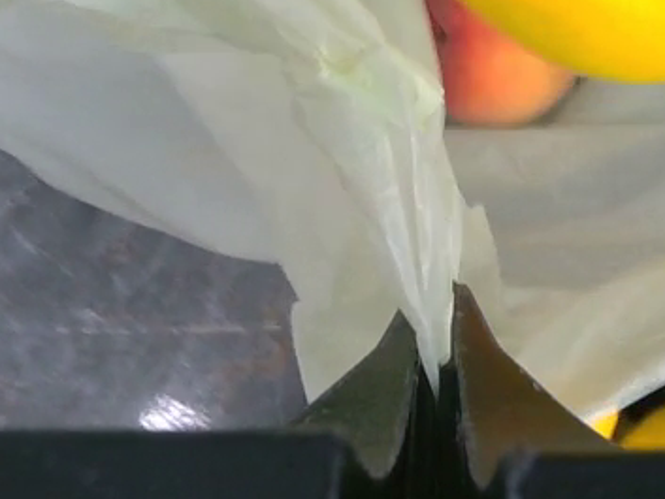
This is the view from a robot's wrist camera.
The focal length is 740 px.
distance camera pixel <93, 307>
Use meters. Number only.

0.337

Give the 3D distance separating pixel <411, 450> and pixel <242, 473>. Use meters. Number only.

0.040

Quick one: pixel <242, 473> nearer the lens than pixel <407, 428>? True or false?

True.

Between pixel <93, 307> and pixel <624, 304>, what's the distance, in meters? Number only.

0.233

Pixel <624, 304> vs pixel <78, 240>: is the first one farther from the camera? True or false?

False.

Please identify which of pixel <411, 450> and pixel <392, 390> is nearest the camera.

pixel <411, 450>

